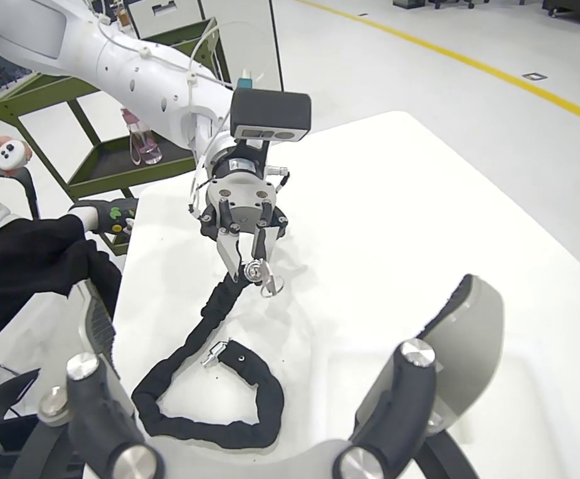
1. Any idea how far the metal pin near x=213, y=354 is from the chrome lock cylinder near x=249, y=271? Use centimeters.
14.9 cm
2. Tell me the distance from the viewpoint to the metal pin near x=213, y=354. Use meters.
0.347 m
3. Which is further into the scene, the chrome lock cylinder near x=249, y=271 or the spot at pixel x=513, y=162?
the spot at pixel x=513, y=162
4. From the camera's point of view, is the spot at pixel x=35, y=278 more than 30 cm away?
yes
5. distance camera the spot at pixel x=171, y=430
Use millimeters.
281 mm
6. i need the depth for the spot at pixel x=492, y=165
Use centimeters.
138.5 cm
